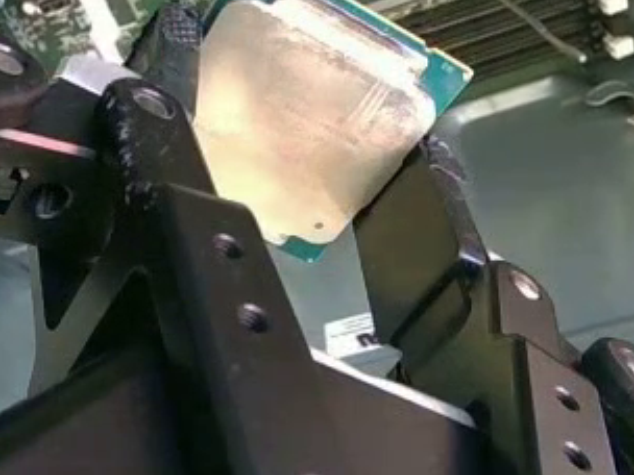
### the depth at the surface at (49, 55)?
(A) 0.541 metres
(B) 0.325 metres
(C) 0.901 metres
(B)

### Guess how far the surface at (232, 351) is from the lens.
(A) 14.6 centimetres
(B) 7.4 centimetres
(B)

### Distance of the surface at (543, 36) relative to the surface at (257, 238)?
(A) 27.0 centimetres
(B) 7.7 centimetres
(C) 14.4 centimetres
(A)

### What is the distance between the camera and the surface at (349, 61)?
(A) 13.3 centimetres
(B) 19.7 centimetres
(A)

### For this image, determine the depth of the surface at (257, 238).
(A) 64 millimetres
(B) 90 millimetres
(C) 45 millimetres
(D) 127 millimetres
(B)

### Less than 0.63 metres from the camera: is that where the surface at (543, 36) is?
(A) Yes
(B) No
(A)

